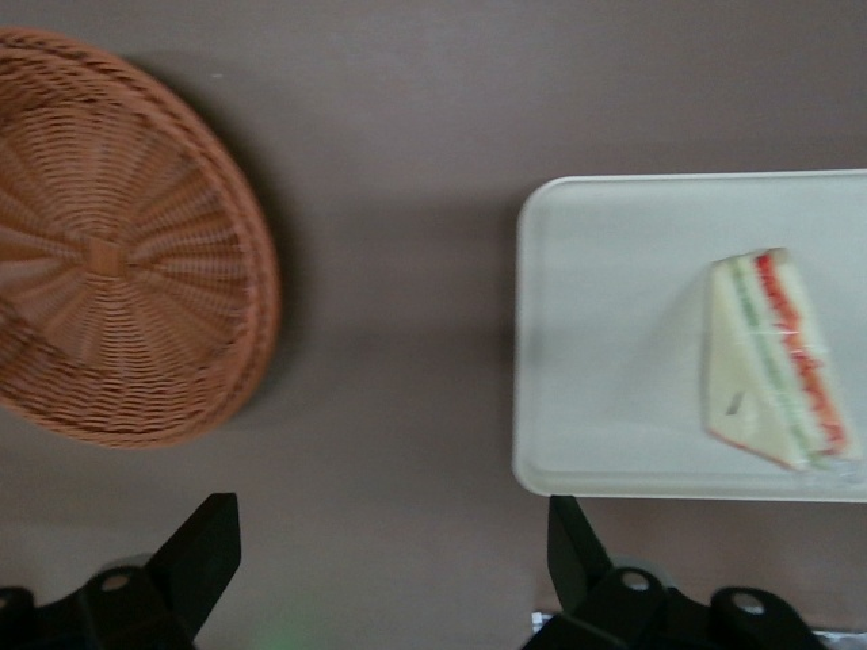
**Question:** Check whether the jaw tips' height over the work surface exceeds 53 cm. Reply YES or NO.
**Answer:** NO.

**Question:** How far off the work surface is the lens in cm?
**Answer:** 38.2 cm.

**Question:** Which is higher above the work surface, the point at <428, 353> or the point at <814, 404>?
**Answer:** The point at <814, 404>.

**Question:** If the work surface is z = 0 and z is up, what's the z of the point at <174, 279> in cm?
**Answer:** 1.5 cm.

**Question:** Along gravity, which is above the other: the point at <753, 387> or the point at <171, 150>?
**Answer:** The point at <753, 387>.

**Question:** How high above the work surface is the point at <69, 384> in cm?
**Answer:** 2.7 cm.

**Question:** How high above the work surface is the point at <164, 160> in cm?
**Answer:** 1.7 cm.

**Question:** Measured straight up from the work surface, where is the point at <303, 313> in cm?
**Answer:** 0.0 cm.

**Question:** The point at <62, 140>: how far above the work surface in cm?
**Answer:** 1.5 cm.

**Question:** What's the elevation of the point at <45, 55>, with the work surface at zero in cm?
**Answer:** 5.7 cm.

